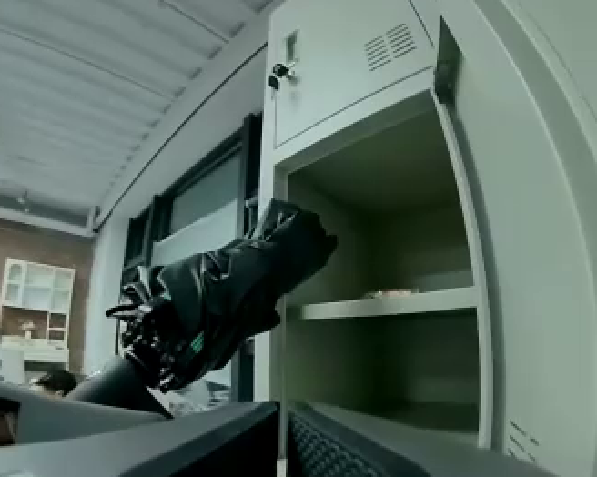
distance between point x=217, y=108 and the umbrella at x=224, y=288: 190.5 centimeters
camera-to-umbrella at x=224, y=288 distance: 17.2 centimeters
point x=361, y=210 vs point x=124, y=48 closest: point x=361, y=210
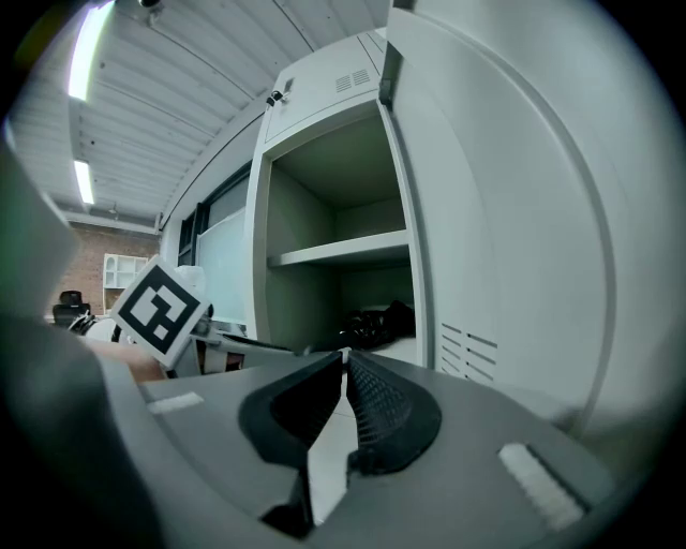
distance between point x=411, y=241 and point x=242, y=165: 212.6 centimeters
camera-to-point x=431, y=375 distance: 6.8 centimeters
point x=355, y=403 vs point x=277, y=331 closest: point x=355, y=403
